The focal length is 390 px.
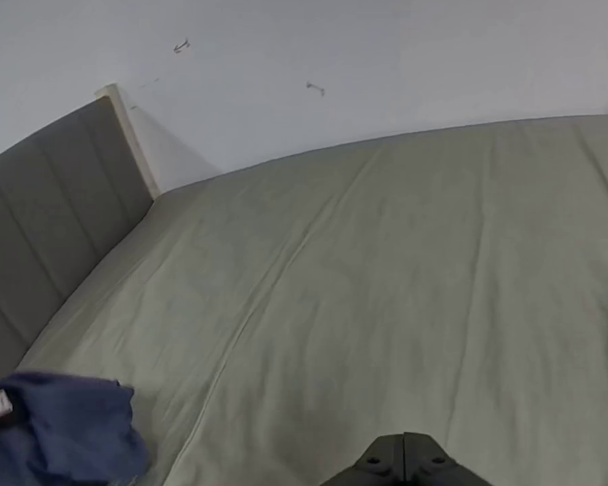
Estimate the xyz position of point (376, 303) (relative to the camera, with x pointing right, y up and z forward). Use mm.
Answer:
(85, -71, 448)

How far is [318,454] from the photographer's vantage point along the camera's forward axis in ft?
1.005

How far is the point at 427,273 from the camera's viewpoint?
0.460 m

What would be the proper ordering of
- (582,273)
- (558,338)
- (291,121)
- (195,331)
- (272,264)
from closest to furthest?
(558,338)
(582,273)
(195,331)
(272,264)
(291,121)

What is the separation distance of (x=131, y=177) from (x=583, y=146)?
1173 mm

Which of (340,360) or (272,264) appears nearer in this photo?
(340,360)

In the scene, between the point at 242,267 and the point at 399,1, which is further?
the point at 399,1

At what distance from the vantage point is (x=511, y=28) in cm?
76.5

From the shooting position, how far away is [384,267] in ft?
1.641

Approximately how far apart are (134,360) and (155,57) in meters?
0.861

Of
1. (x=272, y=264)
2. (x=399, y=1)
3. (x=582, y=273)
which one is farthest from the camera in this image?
(x=399, y=1)

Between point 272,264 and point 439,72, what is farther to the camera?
point 439,72

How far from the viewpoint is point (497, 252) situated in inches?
17.76

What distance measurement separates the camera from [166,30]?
952 millimetres

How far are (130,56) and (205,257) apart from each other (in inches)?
28.88

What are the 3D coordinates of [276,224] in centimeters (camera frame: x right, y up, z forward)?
(-5.2, 3.4, 71.6)

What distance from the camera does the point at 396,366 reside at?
358 millimetres

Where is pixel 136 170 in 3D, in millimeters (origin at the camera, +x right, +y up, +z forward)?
(-514, 223, 1114)

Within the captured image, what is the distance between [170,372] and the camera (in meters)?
0.464

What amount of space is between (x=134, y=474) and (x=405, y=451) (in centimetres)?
36.3

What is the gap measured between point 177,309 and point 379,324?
1.075ft

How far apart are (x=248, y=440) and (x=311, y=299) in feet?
0.665

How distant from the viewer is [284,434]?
336mm
